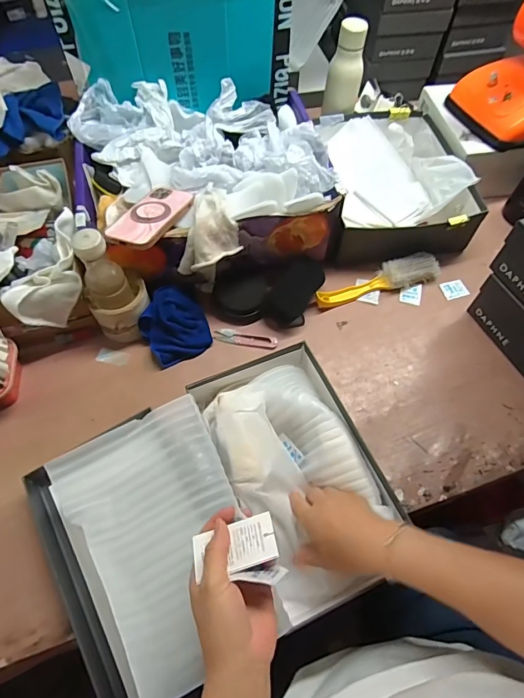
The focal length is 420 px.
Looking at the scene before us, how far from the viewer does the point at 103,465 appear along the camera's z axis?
49.6 cm

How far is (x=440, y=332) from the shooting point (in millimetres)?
695

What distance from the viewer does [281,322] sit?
683mm

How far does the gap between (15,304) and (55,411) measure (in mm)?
170

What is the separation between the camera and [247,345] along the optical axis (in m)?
0.67

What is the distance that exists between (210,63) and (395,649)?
84.9cm

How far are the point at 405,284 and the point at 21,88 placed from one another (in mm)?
741

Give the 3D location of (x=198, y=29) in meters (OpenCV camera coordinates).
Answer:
(-0.097, -0.489, 0.638)

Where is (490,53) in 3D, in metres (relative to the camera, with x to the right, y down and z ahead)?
(0.513, -0.666, 0.938)

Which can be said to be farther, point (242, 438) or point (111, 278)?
point (111, 278)

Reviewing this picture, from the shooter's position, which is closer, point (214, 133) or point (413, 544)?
point (413, 544)

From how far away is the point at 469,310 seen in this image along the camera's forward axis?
0.70 meters

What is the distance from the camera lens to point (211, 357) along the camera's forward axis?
2.137ft

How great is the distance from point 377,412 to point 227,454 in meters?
0.25

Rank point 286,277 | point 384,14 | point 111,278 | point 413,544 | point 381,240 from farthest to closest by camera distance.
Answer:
point 384,14, point 381,240, point 286,277, point 111,278, point 413,544

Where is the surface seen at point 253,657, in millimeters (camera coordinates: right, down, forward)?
(-7, 250, 338)

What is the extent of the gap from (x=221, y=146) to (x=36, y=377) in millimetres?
467

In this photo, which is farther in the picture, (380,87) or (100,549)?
(380,87)

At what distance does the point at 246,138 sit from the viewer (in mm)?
668

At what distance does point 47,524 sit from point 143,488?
14.4 cm

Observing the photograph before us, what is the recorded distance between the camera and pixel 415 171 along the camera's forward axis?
30.63 inches

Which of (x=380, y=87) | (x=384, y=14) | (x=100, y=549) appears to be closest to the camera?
(x=100, y=549)

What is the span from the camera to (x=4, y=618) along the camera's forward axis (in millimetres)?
493
